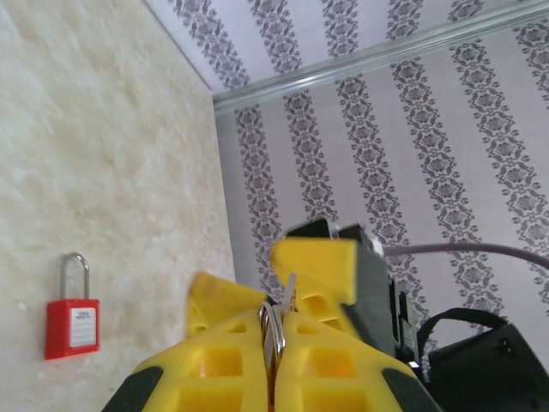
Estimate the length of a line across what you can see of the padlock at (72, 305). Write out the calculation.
Real size ≈ 9.2 cm
Opposite edges: (72, 252), (72, 354)
Size in the image = 354 - 252 = 102 px
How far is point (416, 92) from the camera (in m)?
0.775
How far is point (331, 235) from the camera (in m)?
0.234
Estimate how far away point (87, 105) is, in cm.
37.8
